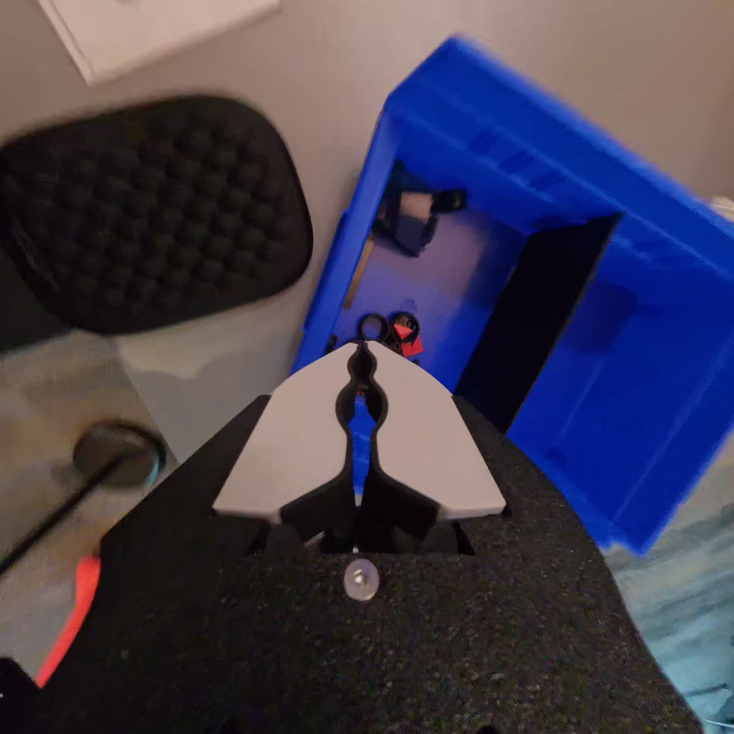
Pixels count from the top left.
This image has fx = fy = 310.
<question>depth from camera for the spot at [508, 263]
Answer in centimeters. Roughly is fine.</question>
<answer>From the viewpoint of this photo, the spot at [508, 263] is 26 cm away.</answer>
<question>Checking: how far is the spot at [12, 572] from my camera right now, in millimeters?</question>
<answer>The distance from the camera to the spot at [12, 572] is 1021 mm.</answer>
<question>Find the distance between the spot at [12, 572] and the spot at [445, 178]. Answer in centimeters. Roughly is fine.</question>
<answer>Going straight from the spot at [12, 572] to the spot at [445, 178] covers 168 cm.</answer>
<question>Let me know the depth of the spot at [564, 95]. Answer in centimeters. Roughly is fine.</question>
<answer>From the lens, the spot at [564, 95] is about 23 cm away.</answer>
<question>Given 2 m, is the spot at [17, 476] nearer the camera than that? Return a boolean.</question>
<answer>True</answer>
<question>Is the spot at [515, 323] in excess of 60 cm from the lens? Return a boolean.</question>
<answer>False</answer>
